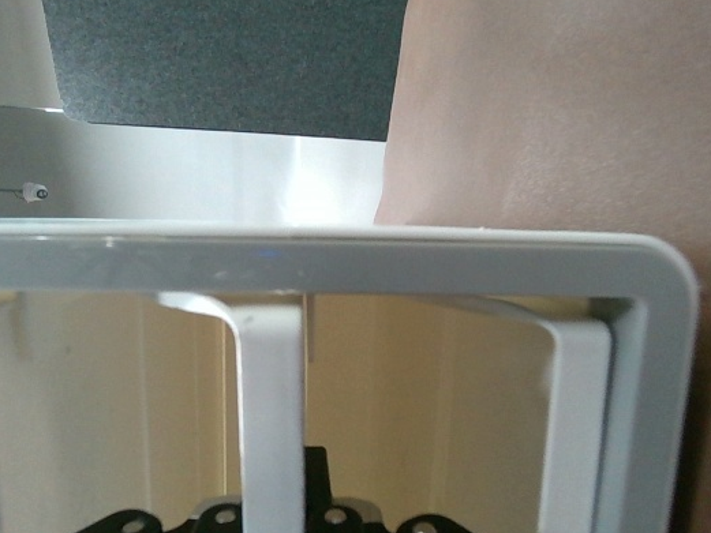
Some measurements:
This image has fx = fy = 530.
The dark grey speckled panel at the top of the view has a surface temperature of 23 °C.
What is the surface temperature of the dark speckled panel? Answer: Its surface temperature is 23 °C.
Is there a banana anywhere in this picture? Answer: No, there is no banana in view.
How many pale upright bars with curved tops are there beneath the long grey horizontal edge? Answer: There are two upright bars with curved tops.
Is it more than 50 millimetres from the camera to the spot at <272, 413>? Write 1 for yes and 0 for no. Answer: 1
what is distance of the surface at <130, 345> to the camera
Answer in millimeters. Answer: 183
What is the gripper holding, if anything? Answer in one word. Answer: Nothing
